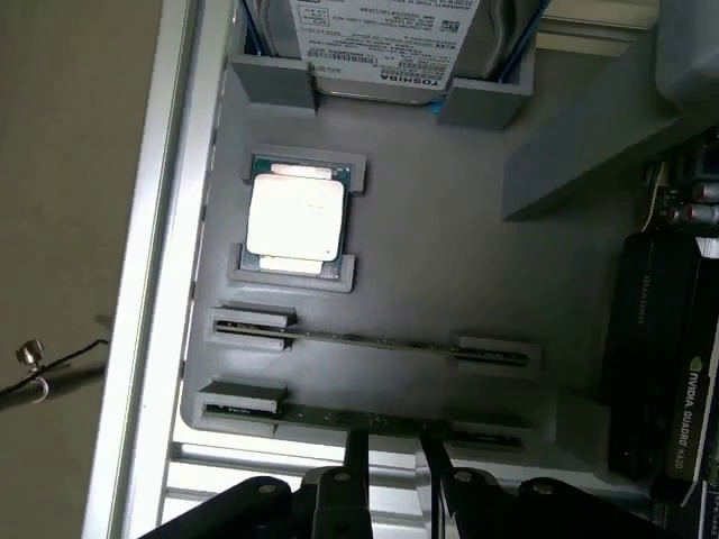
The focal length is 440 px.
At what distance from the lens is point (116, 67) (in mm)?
1109

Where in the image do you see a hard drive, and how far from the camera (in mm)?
(382, 46), 169 mm

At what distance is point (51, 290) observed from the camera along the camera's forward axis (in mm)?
1078

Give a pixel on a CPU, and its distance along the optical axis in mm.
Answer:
(294, 217), 201 mm

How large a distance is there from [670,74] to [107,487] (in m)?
0.265

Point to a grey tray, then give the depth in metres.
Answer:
(449, 258), 0.213 metres

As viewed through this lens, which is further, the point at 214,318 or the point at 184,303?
the point at 184,303

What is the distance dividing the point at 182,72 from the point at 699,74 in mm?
224

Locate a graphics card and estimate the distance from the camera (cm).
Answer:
(663,359), 14.7 cm

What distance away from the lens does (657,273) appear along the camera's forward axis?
15.5 centimetres

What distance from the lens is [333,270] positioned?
0.202 m

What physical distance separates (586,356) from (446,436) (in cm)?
8.0

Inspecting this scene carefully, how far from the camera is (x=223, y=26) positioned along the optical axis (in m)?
0.228

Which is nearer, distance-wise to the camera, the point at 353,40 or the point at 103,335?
the point at 353,40

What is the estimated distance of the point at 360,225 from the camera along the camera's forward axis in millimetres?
214

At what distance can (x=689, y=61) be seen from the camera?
0.275 ft

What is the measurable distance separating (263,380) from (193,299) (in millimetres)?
55

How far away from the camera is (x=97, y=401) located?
105.0 centimetres

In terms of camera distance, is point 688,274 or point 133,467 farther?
point 133,467

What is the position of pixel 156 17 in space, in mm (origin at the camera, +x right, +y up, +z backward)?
(-514, 656, -1112)

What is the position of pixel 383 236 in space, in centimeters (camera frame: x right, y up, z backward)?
(1.2, 1.9, -21.4)
